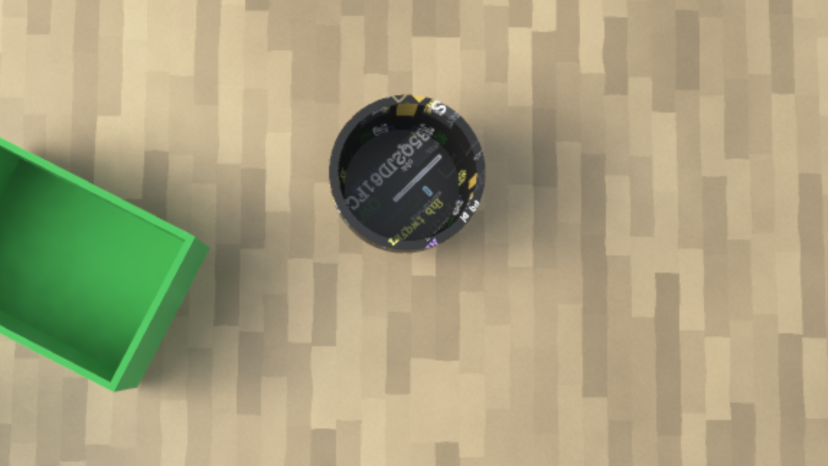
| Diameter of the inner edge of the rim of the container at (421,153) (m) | 0.042 m |
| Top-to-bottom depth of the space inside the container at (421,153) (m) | 0.036 m |
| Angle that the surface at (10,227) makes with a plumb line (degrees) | 90 degrees |
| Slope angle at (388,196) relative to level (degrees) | 0 degrees |
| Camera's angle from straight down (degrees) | 6 degrees |
